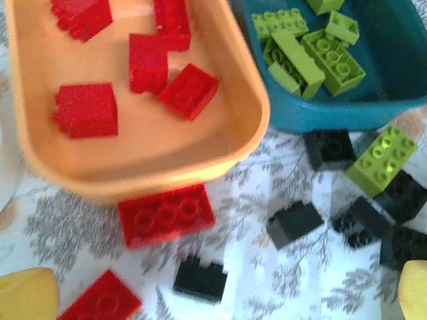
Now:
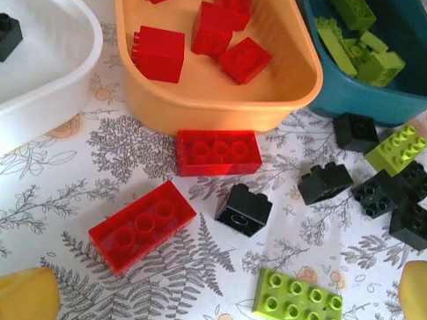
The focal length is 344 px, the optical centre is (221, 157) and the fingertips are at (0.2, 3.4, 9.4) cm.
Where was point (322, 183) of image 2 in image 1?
[286, 233]
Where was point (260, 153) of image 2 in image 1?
[213, 206]
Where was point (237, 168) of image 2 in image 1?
[189, 230]
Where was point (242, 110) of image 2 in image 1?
[174, 179]
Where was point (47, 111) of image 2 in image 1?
out of view
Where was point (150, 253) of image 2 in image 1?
out of view
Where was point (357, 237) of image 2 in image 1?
[341, 275]
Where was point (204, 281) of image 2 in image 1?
out of view
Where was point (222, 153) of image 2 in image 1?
[169, 218]
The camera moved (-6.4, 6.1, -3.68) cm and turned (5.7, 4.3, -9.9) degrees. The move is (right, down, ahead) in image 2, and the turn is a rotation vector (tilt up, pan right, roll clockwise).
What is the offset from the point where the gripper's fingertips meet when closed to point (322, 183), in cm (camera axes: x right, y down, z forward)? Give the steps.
Match in image 1: (286, 233)
Lens distortion: small
Corrected for the turn = (286, 233) rotated by (-5.7, -4.3, 9.9) degrees = (244, 277)
Shift in y = 277 − 183 = 94 px
Pixels from centre = 277 − 157 = 120 px
Depth = (focal length × move down − pixels from centre × move ahead) / shift = (344 × 6.1 − 120 × (-3.68)) / 94 = (2098.4 − (-441.6)) / 94 = 2540 / 94 = 27.0 cm
Right of the camera = (x − centre x) × depth / focal length = (322 − 221) × 27.0 / 344 = 7.9 cm
Down from the camera = (y − centre y) × depth / focal length = (183 − 157) × 27.0 / 344 = 2.0 cm
From the fingertips = (right, down, depth) − fingertips = (7.9, 2.0, 27.0) − (0.2, 3.4, 9.4) = (7.7, -1.4, 17.6) cm
Between the fingers? no
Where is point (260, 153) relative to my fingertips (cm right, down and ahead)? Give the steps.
Match in image 1: (213, 206)
Lens distortion: small
Corrected for the turn = (213, 206) rotated by (-5.7, -4.3, 9.9) degrees = (175, 237)
Shift in x = 175 − 260 = -85 px
Pixels from centre = 175 − 221 = -46 px
Depth = (focal length × move right − pixels from centre × move ahead) / shift = (344 × (-6.4) − (-46) × (-3.68)) / (-85) = (-2201.6 − 169.28) / (-85) = -2370.88 / (-85) = 27.9 cm
Right of the camera = (x − centre x) × depth / focal length = (260 − 221) × 27.9 / 344 = 3.2 cm
Down from the camera = (y − centre y) × depth / focal length = (153 − 157) × 27.9 / 344 = -0.3 cm
From the fingertips = (right, down, depth) − fingertips = (3.2, -0.3, 27.9) − (0.2, 3.4, 9.4) = (3.0, -3.7, 18.5) cm
Between the fingers? no
